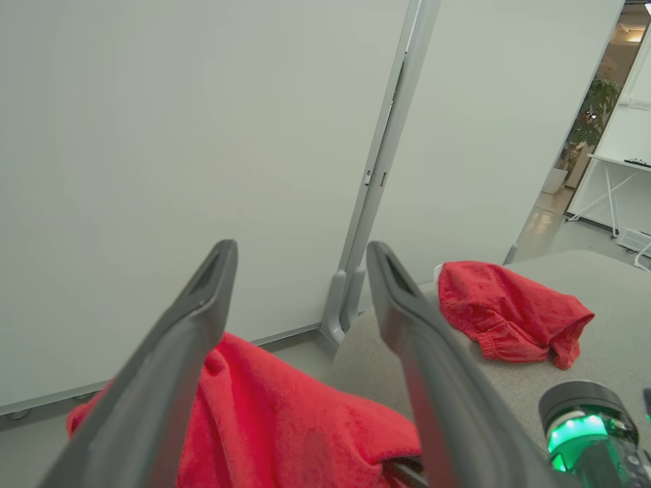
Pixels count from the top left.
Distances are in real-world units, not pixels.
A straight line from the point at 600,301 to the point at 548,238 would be 2922mm long.
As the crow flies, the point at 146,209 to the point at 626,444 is 555mm.
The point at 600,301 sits 712mm from the camera.
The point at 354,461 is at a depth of 134mm.
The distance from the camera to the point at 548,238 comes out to 3211mm.
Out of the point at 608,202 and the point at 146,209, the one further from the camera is the point at 608,202.
